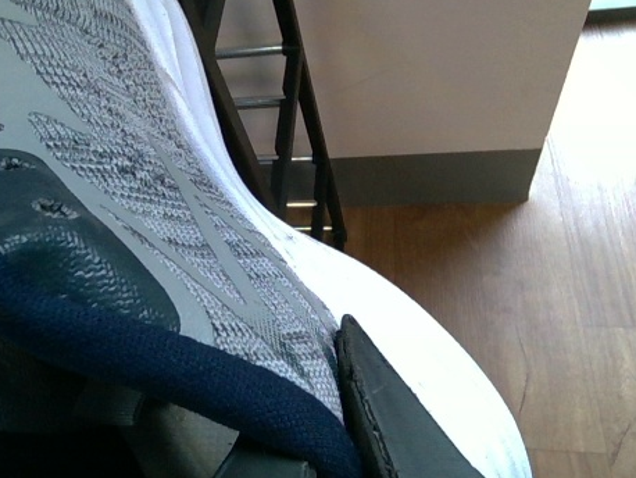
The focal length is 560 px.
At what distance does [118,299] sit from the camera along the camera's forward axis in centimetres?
6.6

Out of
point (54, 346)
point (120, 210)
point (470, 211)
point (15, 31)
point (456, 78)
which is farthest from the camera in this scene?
point (470, 211)

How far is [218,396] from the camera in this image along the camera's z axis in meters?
0.064

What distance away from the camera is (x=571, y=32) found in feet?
1.655

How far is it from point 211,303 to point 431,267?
0.700 m

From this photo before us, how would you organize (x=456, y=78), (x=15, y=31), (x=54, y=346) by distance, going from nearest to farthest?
1. (x=54, y=346)
2. (x=15, y=31)
3. (x=456, y=78)

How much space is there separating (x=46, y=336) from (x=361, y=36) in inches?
19.50

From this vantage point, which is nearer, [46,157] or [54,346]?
[54,346]

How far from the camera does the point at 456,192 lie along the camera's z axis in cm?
73.8

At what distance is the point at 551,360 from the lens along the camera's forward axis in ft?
2.218

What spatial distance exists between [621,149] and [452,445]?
2.832ft

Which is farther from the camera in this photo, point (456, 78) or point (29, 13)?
point (456, 78)

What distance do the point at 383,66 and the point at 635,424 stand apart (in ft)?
1.551

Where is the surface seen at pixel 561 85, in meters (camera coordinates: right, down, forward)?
(0.246, -0.156, 0.566)

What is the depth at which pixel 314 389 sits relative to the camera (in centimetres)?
7.7

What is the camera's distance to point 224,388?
2.51 inches

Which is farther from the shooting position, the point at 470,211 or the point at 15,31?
the point at 470,211

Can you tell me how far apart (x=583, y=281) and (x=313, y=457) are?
0.735 metres

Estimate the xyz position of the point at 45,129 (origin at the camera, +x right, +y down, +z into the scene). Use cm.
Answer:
(-4.5, -1.8, 8.7)

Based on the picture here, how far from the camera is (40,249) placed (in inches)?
2.56

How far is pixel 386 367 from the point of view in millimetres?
84

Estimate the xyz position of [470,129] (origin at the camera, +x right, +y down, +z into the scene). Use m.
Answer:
(0.171, -0.124, 0.631)

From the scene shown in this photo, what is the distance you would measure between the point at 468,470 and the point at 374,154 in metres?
0.618
